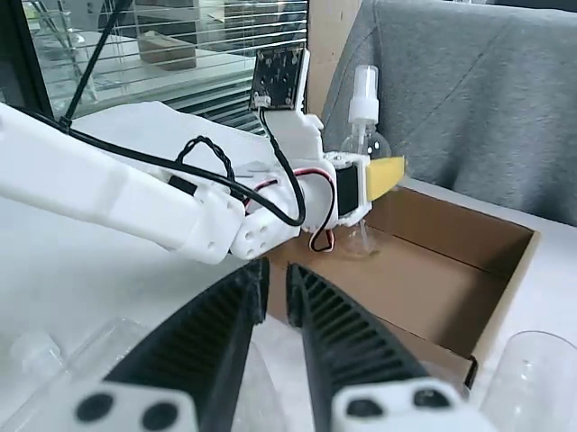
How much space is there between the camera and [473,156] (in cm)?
44.9

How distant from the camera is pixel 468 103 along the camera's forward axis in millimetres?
428

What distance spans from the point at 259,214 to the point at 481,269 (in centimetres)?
22.4

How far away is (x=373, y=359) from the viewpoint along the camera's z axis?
0.089m

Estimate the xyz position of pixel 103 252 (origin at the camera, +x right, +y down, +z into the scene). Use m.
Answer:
(-0.166, 0.031, 0.350)

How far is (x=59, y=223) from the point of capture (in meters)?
0.382

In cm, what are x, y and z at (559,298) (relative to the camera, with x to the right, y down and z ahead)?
(21.0, 6.6, 32.6)

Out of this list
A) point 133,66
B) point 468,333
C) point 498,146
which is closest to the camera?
point 468,333

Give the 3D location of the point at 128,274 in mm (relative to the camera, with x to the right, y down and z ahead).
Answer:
(-135, 47, 327)

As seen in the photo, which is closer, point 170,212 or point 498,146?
point 170,212

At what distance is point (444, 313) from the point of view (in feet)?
0.999

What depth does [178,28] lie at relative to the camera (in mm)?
982

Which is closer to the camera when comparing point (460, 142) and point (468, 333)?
point (468, 333)

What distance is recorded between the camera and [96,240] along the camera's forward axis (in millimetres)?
363

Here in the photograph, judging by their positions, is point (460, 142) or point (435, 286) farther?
point (460, 142)

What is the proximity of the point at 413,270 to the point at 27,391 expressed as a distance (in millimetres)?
283

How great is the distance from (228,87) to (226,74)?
3.2cm

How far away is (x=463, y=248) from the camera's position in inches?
13.79

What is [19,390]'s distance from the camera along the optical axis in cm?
23.5

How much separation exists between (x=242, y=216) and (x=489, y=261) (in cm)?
23.1

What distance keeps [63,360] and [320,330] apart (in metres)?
0.224

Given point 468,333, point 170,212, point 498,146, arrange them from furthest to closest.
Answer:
point 498,146
point 468,333
point 170,212

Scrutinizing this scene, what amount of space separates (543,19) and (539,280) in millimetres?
229
